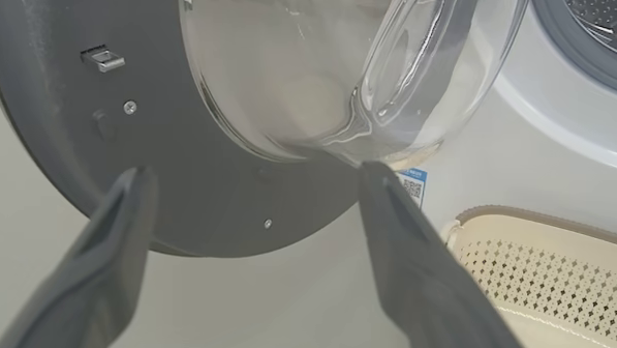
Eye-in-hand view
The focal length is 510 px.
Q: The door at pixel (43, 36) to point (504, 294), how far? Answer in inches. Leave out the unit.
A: 24.5
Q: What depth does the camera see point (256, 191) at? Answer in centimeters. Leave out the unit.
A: 36.5
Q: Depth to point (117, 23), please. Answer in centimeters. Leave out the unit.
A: 22.3
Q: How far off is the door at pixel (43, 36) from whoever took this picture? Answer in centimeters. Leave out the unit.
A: 20.3
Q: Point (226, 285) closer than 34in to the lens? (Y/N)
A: Y
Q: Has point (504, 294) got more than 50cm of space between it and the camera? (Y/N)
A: Y
